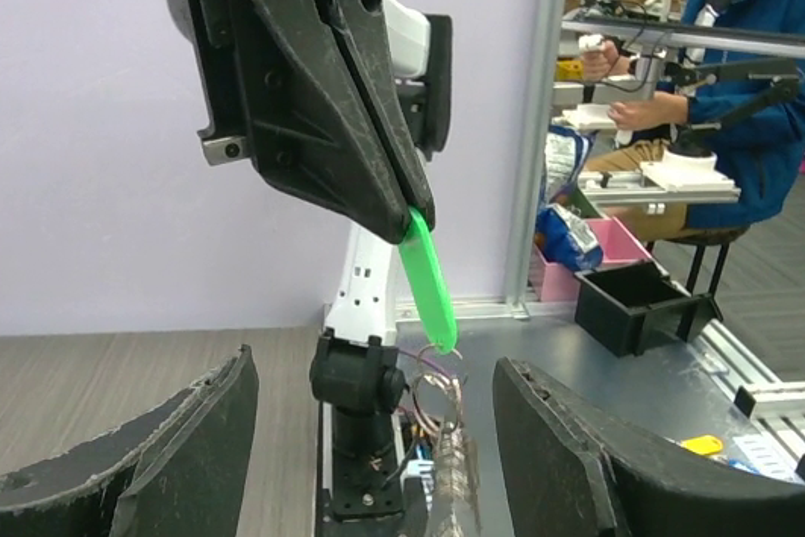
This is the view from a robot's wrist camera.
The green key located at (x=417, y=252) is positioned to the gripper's right.
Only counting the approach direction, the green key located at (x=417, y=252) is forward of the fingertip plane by 4.7 cm.
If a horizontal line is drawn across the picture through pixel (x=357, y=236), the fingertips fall below it.
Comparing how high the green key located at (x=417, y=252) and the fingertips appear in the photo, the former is higher.
